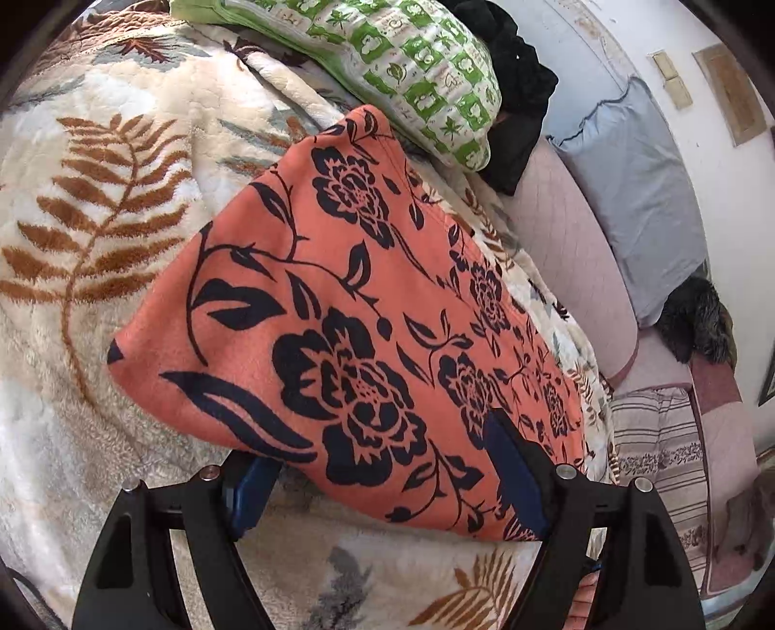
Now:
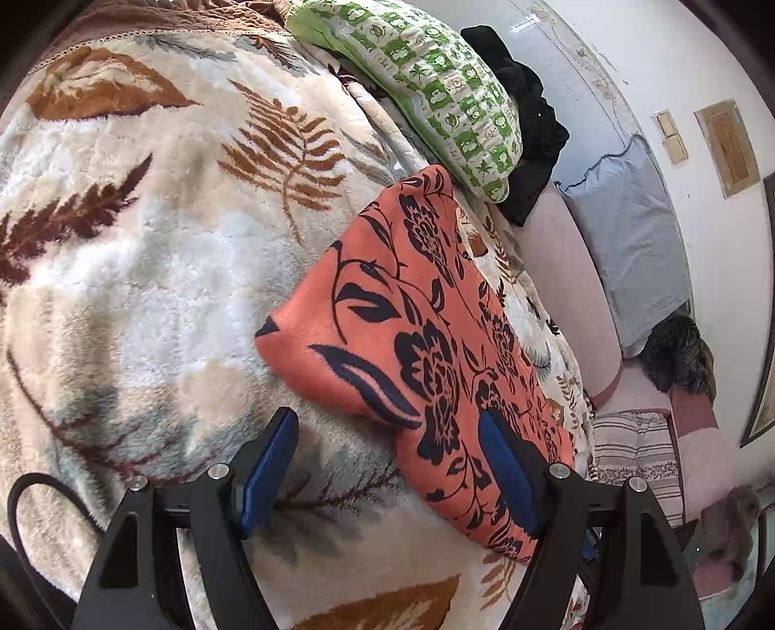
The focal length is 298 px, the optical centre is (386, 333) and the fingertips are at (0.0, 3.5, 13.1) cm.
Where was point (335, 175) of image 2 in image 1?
[176, 206]
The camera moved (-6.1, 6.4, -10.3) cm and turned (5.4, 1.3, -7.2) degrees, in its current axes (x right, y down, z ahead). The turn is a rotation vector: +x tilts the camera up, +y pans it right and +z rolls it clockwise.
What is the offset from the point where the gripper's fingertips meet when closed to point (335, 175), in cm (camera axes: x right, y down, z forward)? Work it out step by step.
Same point in image 1: (176, 206)
Lens distortion: too large to triangulate
Depth ≈ 22.3 cm
Right of the camera ≈ -4.2 cm
Down from the camera ≈ -13.3 cm
From the fingertips = (right, down, depth) - fingertips = (-4.2, -13.3, 22.3) - (0.0, 3.5, 13.1) = (-4.2, -16.8, 9.2) cm
Would closing now pinch that exact spot? no
